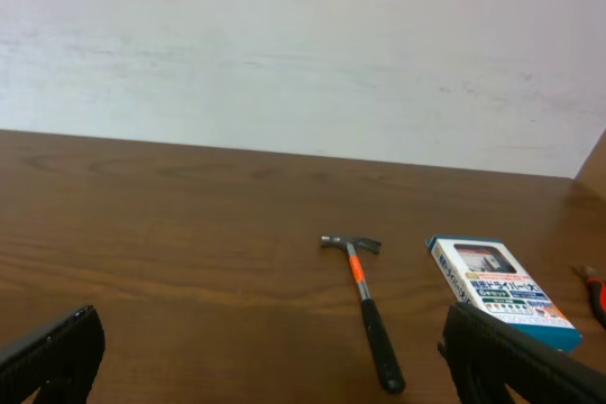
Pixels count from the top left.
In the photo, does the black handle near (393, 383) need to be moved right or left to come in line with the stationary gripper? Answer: left
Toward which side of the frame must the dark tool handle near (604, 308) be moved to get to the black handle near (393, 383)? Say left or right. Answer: left
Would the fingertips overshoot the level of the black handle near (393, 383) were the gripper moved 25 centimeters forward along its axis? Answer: Yes.
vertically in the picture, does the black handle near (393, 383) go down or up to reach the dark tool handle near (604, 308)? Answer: up
